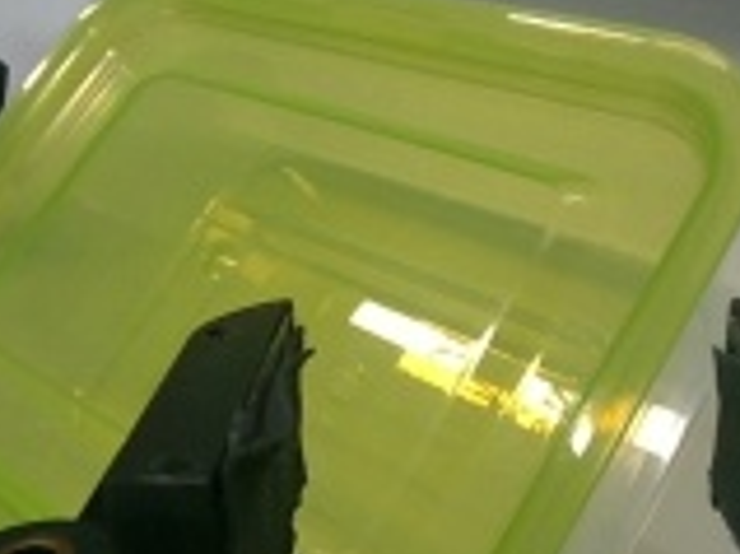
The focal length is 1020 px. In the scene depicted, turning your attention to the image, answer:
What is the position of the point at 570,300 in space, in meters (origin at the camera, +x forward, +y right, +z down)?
(0.182, 0.036, 0.004)

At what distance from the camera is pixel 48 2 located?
33.3 cm

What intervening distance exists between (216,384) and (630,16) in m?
0.163

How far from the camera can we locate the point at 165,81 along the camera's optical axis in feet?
0.712

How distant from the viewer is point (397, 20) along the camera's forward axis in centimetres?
18.1

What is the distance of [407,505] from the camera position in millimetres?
178

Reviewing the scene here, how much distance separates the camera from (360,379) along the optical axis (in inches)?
7.69

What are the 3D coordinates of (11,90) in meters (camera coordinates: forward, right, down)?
(0.314, -0.107, -0.056)

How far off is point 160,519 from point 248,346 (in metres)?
0.024

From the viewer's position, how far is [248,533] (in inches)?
2.99

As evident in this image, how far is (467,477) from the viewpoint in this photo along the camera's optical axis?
0.176 metres

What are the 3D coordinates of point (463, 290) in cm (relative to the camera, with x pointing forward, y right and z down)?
(19.4, 1.8, 0.3)

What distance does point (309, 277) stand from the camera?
20.9 centimetres

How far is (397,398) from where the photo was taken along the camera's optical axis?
19.0 centimetres
